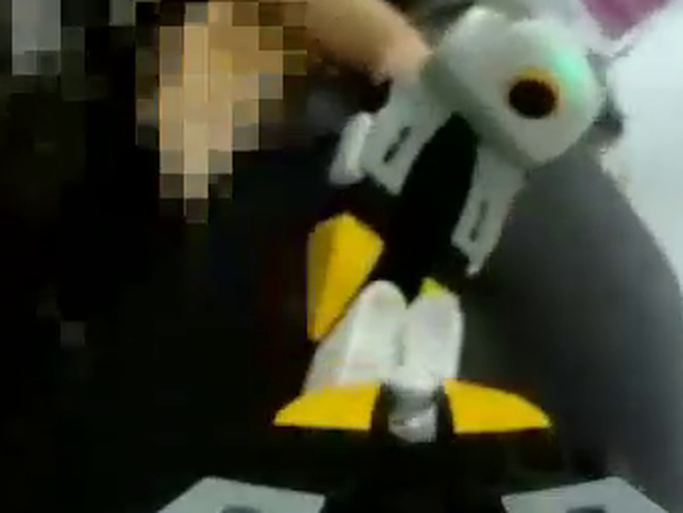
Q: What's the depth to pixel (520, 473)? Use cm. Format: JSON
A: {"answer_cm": 6.3}
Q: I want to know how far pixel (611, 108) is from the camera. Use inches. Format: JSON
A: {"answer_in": 44.4}
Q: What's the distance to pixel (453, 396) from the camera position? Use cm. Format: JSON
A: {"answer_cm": 10.1}
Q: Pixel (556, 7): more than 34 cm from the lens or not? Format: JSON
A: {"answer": false}
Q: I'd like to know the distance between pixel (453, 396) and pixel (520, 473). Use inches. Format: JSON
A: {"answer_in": 1.5}
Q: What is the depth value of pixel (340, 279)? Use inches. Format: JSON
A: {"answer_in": 6.3}
